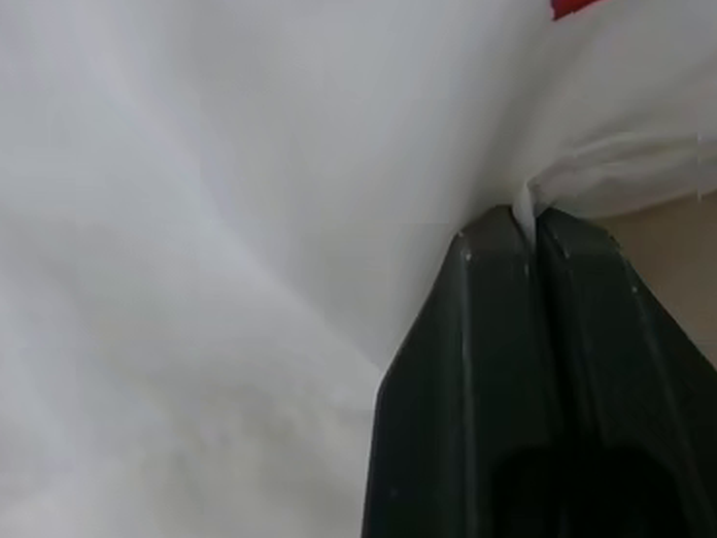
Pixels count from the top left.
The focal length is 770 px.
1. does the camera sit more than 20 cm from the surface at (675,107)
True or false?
False
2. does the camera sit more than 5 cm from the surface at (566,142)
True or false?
True
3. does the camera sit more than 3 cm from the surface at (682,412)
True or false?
True
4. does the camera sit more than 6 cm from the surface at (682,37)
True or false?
True
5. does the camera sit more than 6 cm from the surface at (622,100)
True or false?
True
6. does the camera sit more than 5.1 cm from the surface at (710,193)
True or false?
True
